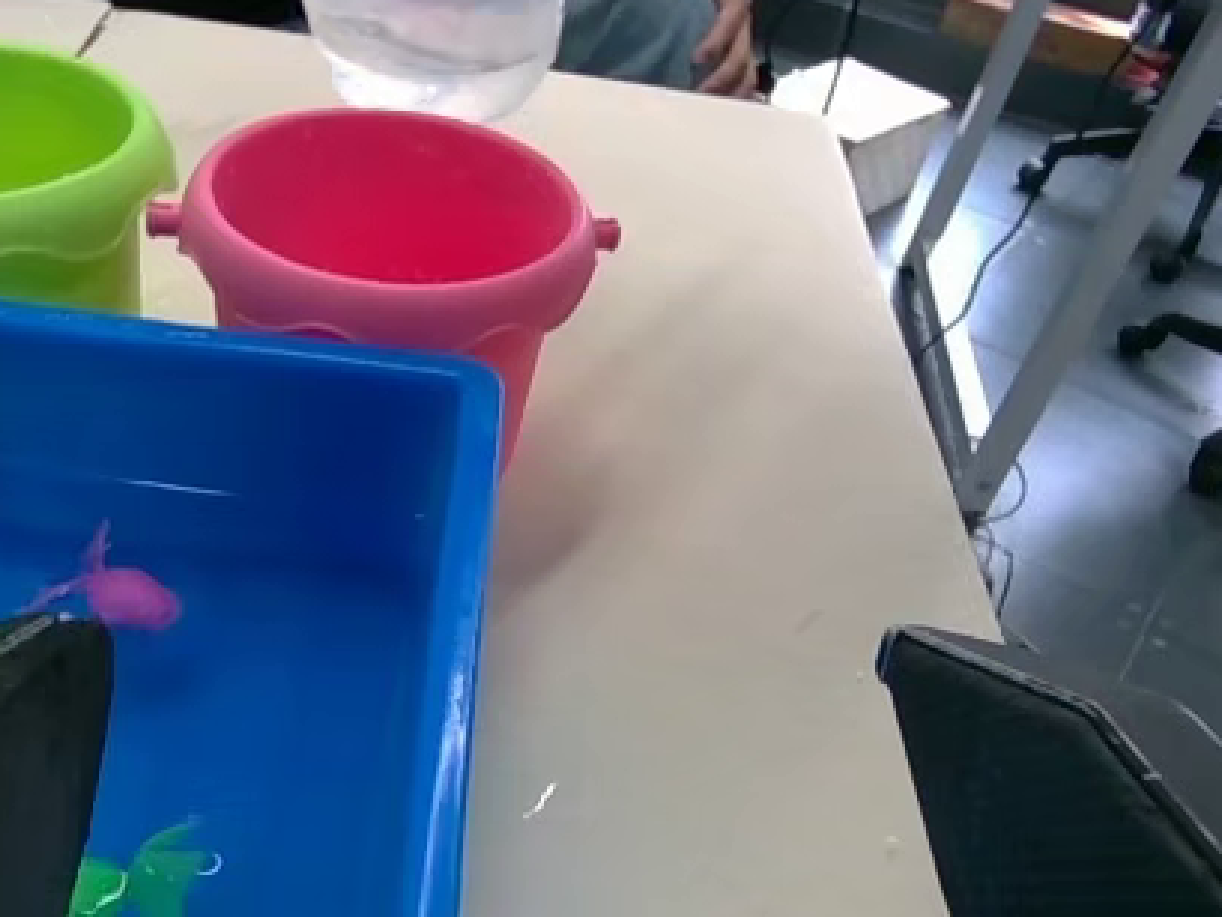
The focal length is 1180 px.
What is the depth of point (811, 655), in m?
0.344
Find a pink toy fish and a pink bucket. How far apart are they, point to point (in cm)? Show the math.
Pink toy fish: pixel (126, 601), depth ≈ 30.0 cm
Pink bucket: pixel (377, 228), depth ≈ 37.8 cm
Gap across the image ≈ 13.3 cm
Depth gap = 37.8 - 30.0 = 7.8 cm
Total distance = sqrt(gap across the image^2 + depth gap^2) = sqrt(13.3^2 + 7.8^2) = 15.4 cm
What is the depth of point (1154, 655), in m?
1.306
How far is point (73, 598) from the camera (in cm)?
30.8
